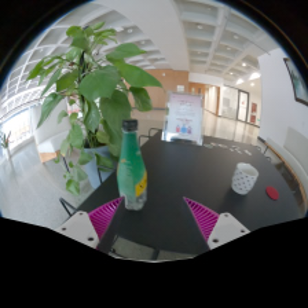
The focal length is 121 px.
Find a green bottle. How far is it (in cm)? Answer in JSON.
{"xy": [132, 168], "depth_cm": 22.3}
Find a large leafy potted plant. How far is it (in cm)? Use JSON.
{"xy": [91, 96], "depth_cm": 35.5}
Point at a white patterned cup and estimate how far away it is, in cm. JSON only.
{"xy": [244, 178], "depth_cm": 28.7}
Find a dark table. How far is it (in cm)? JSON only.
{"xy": [179, 186], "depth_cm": 36.3}
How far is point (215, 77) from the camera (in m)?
5.930
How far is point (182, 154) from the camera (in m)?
0.581
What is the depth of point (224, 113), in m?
6.693
